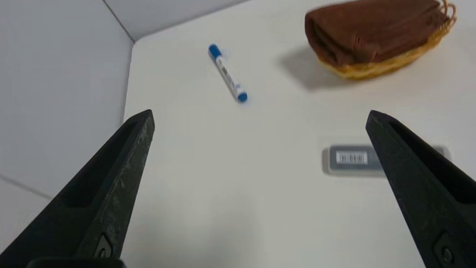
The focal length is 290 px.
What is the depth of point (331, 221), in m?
0.331
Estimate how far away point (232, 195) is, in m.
0.383
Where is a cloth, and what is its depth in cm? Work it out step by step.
Location: (364, 30)
Edge pixels: (313, 48), (437, 1)
Apparent span = √((437 − 313)² + (48 − 1)²) = 133 px
Physical span ≈ 15.9 cm
Distance = focal length × physical span ÷ apparent span = 290 × 15.9 ÷ 133 = 34.7 cm
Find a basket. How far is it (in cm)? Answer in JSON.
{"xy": [358, 71], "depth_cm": 37.6}
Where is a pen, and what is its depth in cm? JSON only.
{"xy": [238, 93], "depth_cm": 44.8}
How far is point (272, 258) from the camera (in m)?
0.329
